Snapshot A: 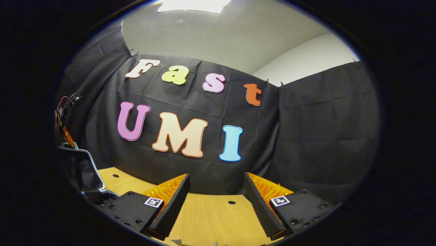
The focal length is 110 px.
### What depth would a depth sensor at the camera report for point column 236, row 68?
2.305 metres

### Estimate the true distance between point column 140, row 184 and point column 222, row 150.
0.687 metres

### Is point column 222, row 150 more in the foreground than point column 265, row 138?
yes

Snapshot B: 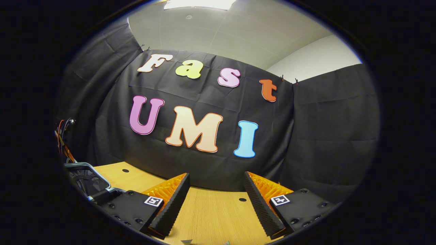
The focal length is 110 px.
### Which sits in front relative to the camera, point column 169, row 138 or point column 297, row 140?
point column 169, row 138

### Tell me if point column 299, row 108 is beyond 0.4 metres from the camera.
yes

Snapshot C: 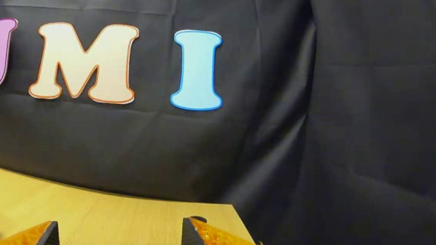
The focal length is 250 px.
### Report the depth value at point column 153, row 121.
0.756 metres

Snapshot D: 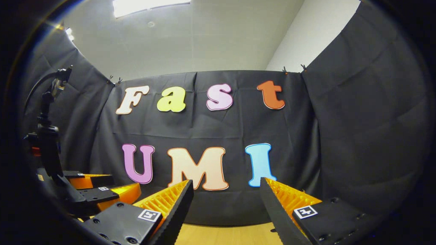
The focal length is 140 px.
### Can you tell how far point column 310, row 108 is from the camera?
0.872 metres

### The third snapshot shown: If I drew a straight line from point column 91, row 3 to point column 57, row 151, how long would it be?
0.608 metres

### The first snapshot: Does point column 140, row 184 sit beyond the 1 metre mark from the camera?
no

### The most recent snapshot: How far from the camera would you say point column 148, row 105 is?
0.904 metres

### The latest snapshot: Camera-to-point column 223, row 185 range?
0.680 metres

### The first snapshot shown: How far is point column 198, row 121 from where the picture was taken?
0.755 metres

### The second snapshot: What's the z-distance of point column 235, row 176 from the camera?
0.702 metres

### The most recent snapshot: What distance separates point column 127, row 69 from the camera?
2.105 metres

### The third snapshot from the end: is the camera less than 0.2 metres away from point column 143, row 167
no

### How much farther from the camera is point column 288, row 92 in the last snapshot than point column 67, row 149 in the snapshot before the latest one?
0.283 metres

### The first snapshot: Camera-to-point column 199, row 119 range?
0.758 metres

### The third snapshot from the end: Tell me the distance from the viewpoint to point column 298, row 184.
0.565 metres

